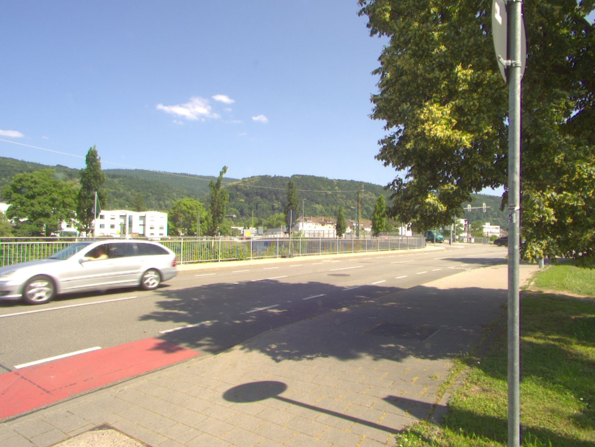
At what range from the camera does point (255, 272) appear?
15665 millimetres

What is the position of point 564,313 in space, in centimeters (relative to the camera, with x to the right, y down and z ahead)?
(453, 147, 638)

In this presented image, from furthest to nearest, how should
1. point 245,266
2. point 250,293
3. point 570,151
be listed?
point 245,266, point 250,293, point 570,151

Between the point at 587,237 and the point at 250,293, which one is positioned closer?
the point at 587,237

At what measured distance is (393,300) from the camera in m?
8.47

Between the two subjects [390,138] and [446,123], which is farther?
[390,138]

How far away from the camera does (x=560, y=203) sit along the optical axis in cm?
389

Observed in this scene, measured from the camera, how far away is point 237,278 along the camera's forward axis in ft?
43.4

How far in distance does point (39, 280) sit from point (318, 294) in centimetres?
662

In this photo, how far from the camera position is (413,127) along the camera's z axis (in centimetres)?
396

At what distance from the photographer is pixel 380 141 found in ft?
15.6

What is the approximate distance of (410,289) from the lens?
10.4 meters

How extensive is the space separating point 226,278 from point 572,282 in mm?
10720

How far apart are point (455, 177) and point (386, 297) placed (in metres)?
5.29

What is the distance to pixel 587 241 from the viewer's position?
370 centimetres

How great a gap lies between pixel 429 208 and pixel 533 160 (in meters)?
1.35

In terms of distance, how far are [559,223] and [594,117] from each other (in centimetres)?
280

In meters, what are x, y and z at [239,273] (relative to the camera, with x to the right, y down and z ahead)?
(-2.41, 1.97, 15.19)

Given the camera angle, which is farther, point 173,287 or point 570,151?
point 173,287

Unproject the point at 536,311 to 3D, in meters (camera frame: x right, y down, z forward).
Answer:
(4.33, 1.52, 6.79)

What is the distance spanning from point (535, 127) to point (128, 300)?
324 inches

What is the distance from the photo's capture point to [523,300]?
26.4 ft

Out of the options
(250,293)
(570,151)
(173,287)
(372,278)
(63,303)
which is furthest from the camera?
(372,278)
